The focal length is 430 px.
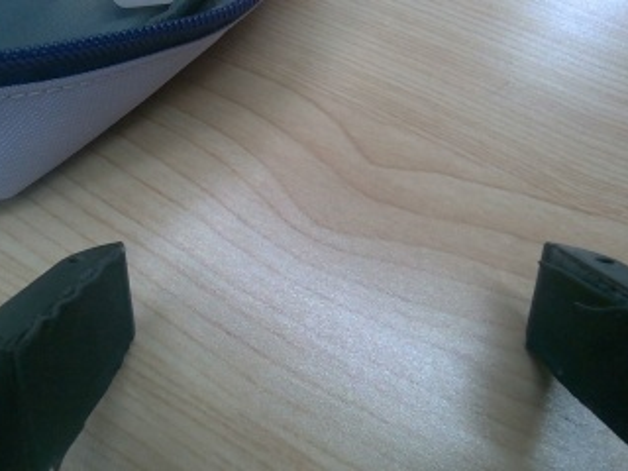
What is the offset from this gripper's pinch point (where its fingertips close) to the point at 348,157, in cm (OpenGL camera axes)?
(0.7, 3.0, -0.8)

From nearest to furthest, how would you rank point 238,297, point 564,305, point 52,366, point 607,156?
point 52,366 → point 564,305 → point 238,297 → point 607,156

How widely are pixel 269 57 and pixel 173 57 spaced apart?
50 millimetres

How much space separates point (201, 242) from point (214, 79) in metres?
0.058

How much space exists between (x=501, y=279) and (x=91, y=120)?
0.341 ft

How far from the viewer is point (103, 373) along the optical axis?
72 millimetres

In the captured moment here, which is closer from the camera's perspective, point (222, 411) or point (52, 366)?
point (52, 366)

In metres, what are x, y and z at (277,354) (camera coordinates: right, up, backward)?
(-0.008, -0.027, -0.095)

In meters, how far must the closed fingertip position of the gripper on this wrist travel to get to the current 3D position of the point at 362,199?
0.021

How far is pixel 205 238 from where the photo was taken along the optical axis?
4.23 inches

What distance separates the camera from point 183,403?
0.089m

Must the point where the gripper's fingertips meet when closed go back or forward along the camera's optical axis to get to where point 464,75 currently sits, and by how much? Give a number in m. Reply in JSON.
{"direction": "forward", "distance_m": 0.025}

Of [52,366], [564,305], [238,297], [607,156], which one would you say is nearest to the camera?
[52,366]

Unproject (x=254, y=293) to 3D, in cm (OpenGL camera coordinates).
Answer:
(-1.4, -1.4, -10.2)

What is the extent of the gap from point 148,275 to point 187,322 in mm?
16

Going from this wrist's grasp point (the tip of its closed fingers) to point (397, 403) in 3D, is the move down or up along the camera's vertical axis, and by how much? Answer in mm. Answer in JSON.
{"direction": "down", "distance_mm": 27}

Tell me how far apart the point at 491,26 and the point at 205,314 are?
135mm

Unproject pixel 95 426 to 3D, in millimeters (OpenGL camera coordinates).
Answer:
(-46, -40, -86)

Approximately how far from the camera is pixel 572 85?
137 mm

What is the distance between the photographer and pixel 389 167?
0.393 feet

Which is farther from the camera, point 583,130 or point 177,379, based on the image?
point 583,130

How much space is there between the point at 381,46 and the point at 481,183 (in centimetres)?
5.9

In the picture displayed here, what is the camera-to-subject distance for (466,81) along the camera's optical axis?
0.137 m

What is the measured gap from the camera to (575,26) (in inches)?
5.93

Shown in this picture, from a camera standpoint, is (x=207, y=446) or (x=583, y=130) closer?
(x=207, y=446)

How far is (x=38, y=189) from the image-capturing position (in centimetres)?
11.2

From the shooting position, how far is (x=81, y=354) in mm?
66
